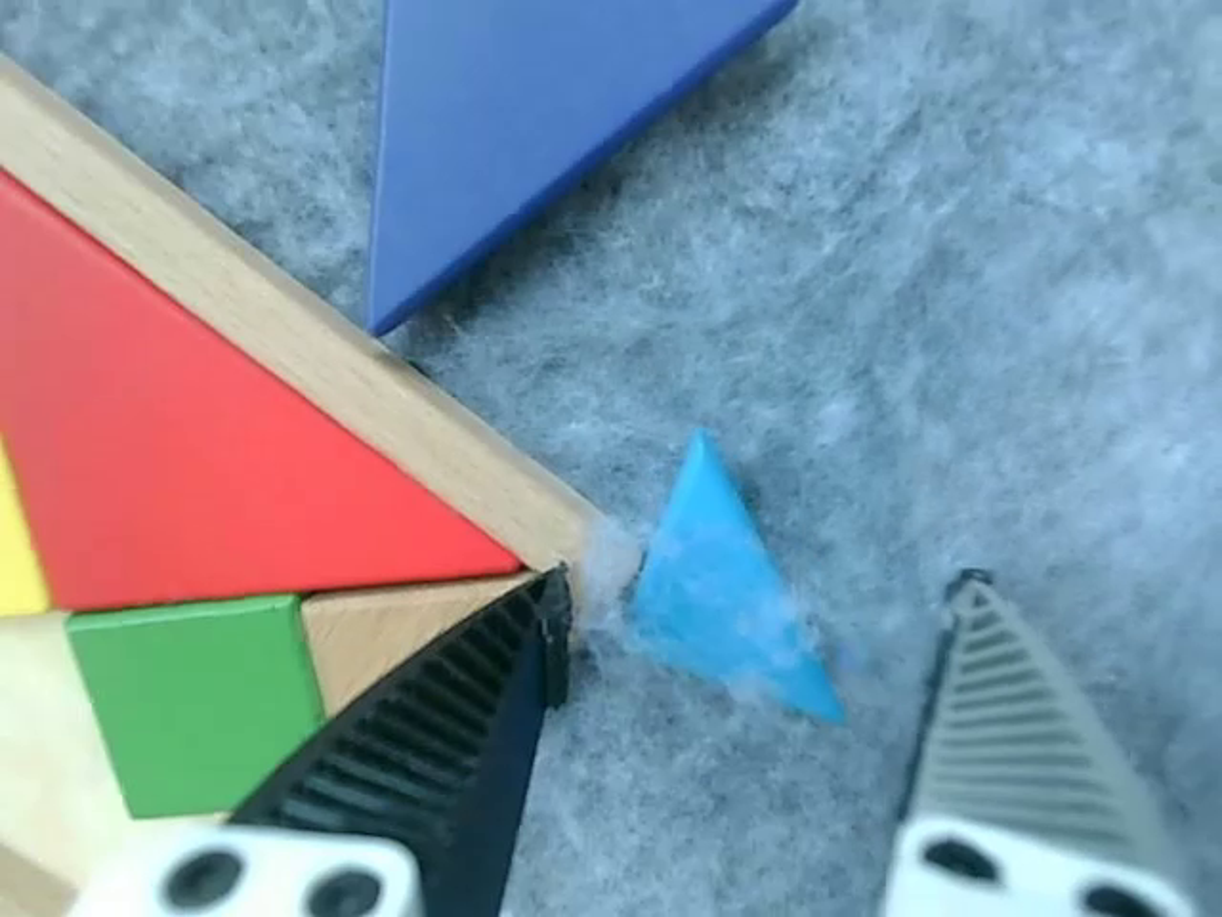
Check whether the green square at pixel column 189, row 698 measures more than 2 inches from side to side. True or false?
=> False.
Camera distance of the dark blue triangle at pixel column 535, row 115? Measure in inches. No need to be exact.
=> 4
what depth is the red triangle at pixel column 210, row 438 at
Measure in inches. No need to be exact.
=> 5
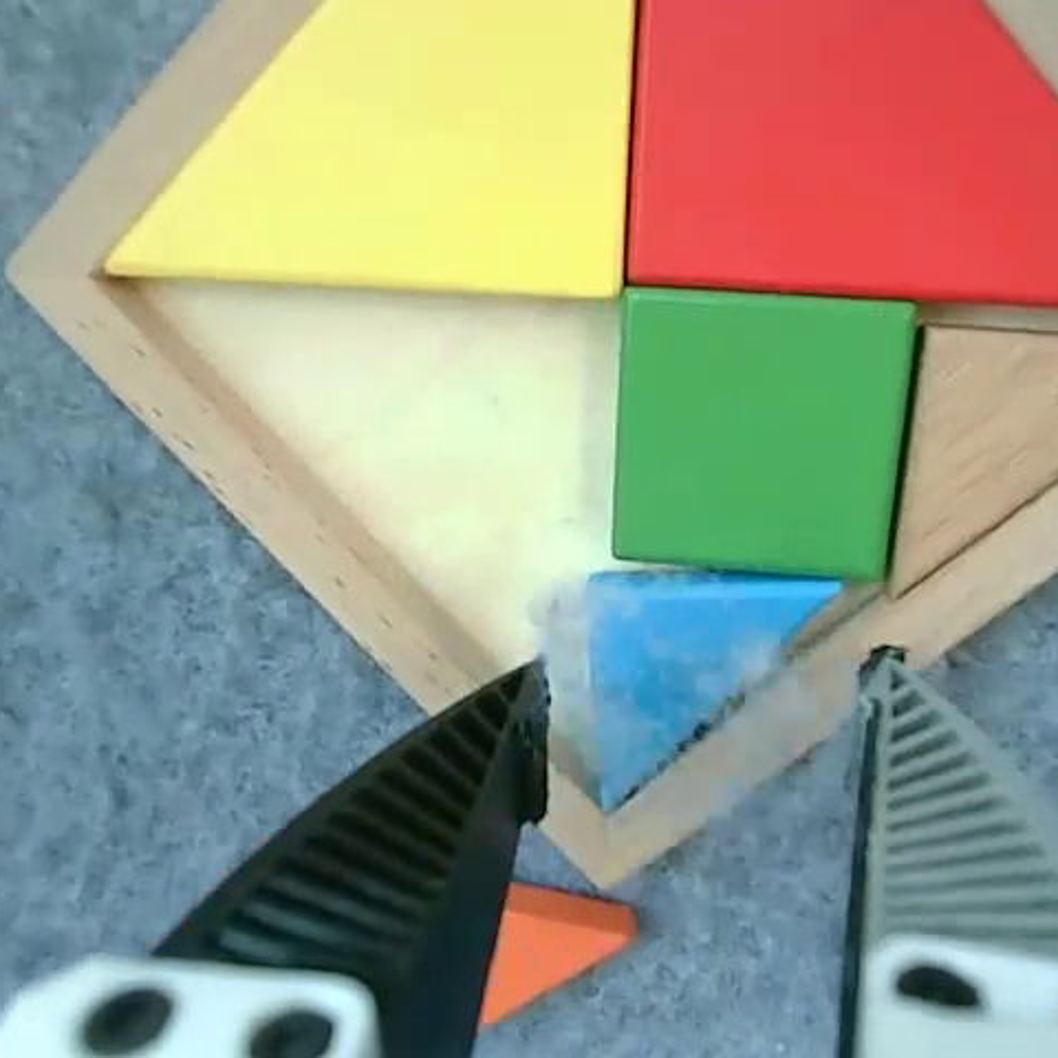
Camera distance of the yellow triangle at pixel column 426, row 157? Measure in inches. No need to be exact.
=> 5
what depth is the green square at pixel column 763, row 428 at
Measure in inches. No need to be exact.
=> 5
